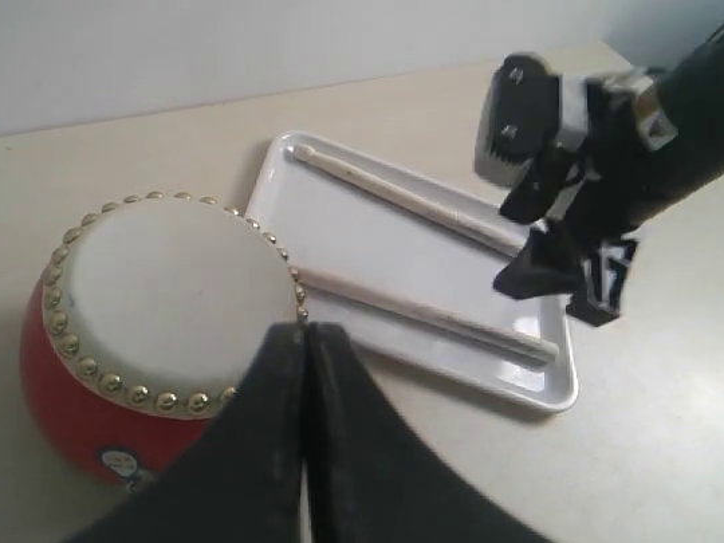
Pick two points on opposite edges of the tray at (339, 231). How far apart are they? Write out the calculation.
Physical span ≈ 26.6 cm
Edges: (248, 206), (567, 328)
Span in pixels = √((567 − 248)² + (328 − 206)²) = 342 px
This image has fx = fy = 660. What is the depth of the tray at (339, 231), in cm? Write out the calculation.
Distance = focal length × physical span / span in pixels = 660 × 26.6 / 342 = 51.3 cm
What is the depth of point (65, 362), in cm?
28.2
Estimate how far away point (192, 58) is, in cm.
53.4
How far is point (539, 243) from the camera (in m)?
0.381
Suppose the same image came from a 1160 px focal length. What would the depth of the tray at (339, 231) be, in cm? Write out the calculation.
Distance = focal length × physical span / span in pixels = 1160 × 26.6 / 342 = 90.2 cm
